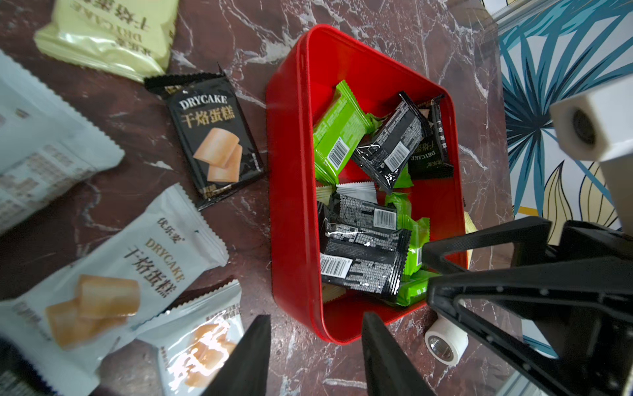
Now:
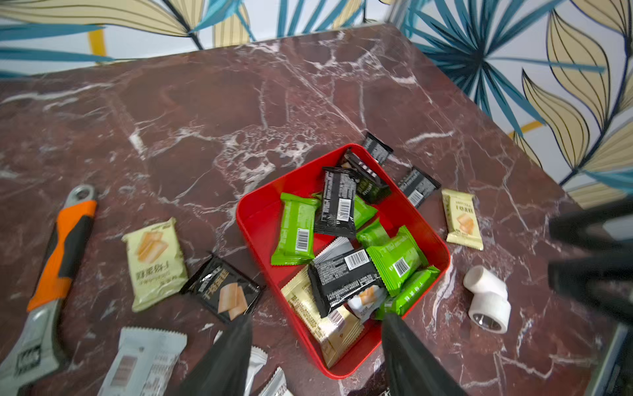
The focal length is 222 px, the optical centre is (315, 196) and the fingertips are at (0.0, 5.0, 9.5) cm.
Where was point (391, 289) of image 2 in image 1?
[404, 273]
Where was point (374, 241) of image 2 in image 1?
[402, 212]
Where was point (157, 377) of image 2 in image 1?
[33, 179]
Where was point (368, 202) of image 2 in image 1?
[410, 169]
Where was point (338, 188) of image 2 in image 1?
[404, 129]
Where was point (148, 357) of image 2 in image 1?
[31, 136]
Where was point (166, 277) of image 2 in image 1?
[132, 40]
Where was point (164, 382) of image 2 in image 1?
[45, 196]
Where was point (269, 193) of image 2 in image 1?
[329, 66]
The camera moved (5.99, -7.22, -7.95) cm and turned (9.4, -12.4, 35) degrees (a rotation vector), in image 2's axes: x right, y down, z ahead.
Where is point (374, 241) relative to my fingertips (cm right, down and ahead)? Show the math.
In image 1: (402, 212)
Lens distortion: small
Without the rotation = (402, 212) rotated by (-9.4, 12.4, -35) degrees = (465, 176)
Parallax in x = 465 - 374 = 91 px
Pixels from centre = 465 - 315 = 150 px
Depth = (focal length · move right - pixels from centre · move ahead) / parallax = (222 · 5.99 - 150 · (-7.95)) / 91 = (1329.78 - (-1192.5)) / 91 = 2522.28 / 91 = 27.7 cm
Right of the camera ≈ 7.3 cm
Down from the camera ≈ 5.2 cm
Offset = (right, down, depth) - fingertips = (7.3, 5.2, 27.7) - (0.0, 5.0, 9.5) = (7.3, 0.2, 18.2) cm
Between the fingers? no
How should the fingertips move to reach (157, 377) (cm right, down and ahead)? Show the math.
In image 1: (33, 179)
Lens distortion: small, but non-square pixels can throw off triangulation
Depth by eye ≈ 19.1 cm
Right of the camera ≈ -13.7 cm
Down from the camera ≈ 14.6 cm
Offset = (right, down, depth) - fingertips = (-13.7, 14.6, 19.1) - (0.0, 5.0, 9.5) = (-13.7, 9.6, 9.6) cm
Between the fingers? no
